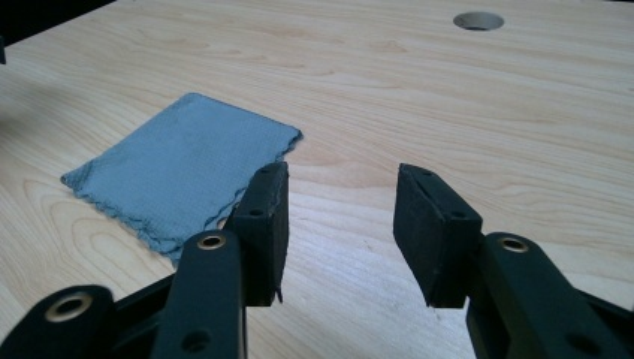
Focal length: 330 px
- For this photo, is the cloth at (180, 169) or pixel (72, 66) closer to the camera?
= cloth at (180, 169)
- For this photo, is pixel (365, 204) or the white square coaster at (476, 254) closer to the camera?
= Not in the image
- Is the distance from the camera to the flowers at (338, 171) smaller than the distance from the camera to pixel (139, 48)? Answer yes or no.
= Not found
